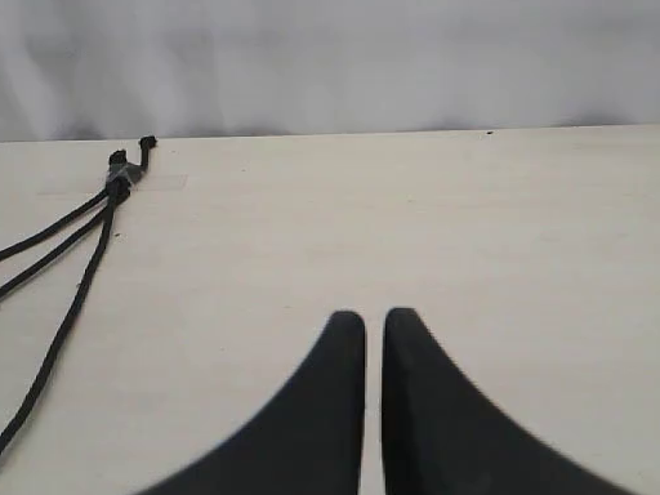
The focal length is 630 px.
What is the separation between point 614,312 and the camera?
0.444 metres

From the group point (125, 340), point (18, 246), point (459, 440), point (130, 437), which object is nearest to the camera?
point (459, 440)

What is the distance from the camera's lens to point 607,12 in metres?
0.667

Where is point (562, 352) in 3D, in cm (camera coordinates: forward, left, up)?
(41.3, -15.0, -6.8)

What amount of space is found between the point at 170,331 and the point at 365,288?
5.61 inches

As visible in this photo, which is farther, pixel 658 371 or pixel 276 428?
pixel 658 371

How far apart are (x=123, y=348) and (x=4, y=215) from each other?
25.2 centimetres

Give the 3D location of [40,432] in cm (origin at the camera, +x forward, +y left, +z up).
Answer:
(37.7, 16.4, -10.4)

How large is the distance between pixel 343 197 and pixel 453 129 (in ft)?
0.714

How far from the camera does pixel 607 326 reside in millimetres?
431

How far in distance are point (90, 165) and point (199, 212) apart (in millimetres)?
176

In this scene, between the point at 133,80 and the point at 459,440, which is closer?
the point at 459,440

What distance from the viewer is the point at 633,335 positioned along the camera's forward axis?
42.3cm

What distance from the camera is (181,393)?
0.398 m

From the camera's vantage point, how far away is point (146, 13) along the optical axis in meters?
0.674

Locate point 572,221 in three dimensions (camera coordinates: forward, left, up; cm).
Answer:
(55.3, -21.3, 2.3)

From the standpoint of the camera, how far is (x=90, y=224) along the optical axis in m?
0.574

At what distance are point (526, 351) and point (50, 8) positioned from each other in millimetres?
588

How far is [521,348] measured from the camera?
41.7 cm

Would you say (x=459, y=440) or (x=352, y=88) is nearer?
(x=459, y=440)

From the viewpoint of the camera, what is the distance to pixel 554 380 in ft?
1.287

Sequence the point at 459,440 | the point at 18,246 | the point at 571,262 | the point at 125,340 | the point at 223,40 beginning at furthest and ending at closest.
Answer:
the point at 223,40 → the point at 18,246 → the point at 571,262 → the point at 125,340 → the point at 459,440

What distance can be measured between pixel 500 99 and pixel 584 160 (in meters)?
0.125
